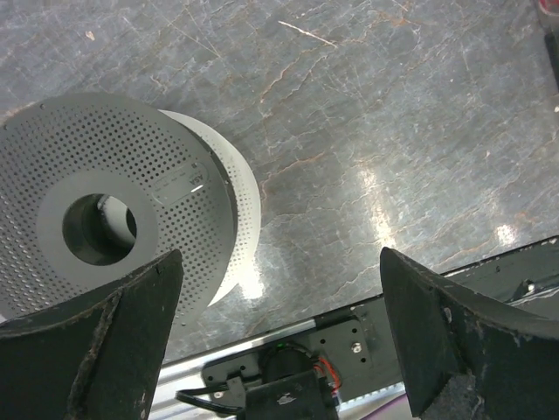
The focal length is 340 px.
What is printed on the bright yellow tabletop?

The tabletop is grey, with a veined pattern.

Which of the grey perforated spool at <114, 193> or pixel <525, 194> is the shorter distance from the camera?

grey perforated spool at <114, 193>

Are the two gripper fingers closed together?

No, there is a wide gap between the two fingers.

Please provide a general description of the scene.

A round, perforated object with a hole through its center rests on a grey, marble-patterned surface. Two dark gripper fingers extend into the view from the bottom, with a black mechanism and some wiring visible between them. Part of a red item and a dark item appear at the right edge.

